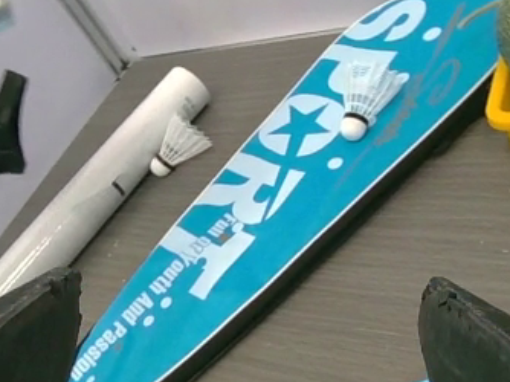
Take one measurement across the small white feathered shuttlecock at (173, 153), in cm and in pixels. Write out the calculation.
True size ≈ 7.6 cm
Endpoints: (157, 174), (195, 127)
Size in pixels = sqrt((195 - 157)^2 + (174 - 127)^2) = 60 px
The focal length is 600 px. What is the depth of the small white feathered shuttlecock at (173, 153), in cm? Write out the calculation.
Distance from the camera = focal length * true size / size in pixels = 600 * 7.6 / 60 = 76.0 cm
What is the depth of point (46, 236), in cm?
69.4
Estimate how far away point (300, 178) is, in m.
0.620
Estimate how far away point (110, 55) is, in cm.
106.9
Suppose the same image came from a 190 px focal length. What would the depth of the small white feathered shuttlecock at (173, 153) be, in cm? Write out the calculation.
Distance from the camera = focal length * true size / size in pixels = 190 * 7.6 / 60 = 24.1 cm
